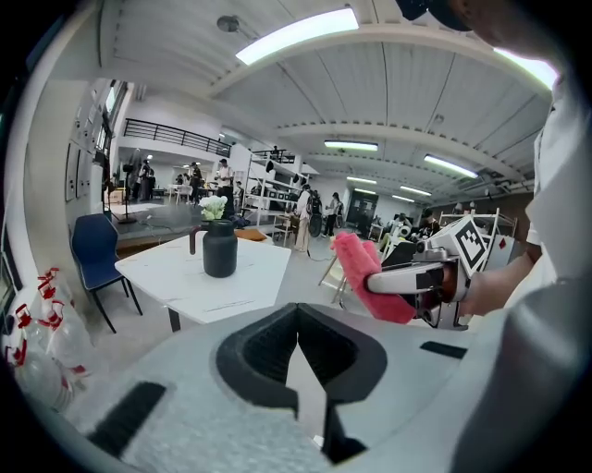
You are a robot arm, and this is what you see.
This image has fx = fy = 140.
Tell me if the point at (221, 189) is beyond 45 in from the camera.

Yes.

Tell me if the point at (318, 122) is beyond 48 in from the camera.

Yes.

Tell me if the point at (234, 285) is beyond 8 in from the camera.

Yes.

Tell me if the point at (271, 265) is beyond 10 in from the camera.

Yes.

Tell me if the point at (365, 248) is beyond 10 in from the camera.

No.

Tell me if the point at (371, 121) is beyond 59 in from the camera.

Yes.

